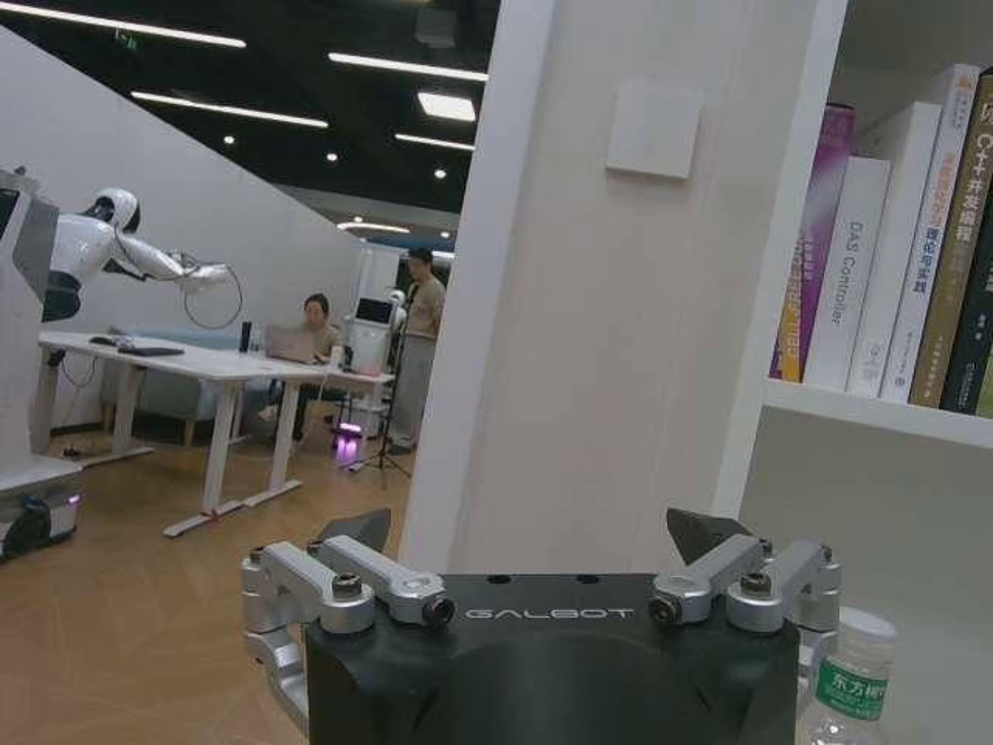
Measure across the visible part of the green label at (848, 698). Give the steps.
Physical size ≈ 2.5 cm
Endpoints: (843, 712), (856, 676)
Apparent size = √((856 - 843)² + (712 - 676)²) = 38 px
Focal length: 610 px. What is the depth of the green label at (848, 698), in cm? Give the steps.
Distance = focal length · physical size / apparent size = 610 · 2.5 / 38 = 40.1 cm
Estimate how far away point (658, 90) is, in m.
0.623
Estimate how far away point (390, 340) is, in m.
4.929
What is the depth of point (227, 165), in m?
4.754
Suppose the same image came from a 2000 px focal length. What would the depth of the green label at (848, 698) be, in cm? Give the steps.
Distance = focal length · physical size / apparent size = 2000 · 2.5 / 38 = 131.6 cm
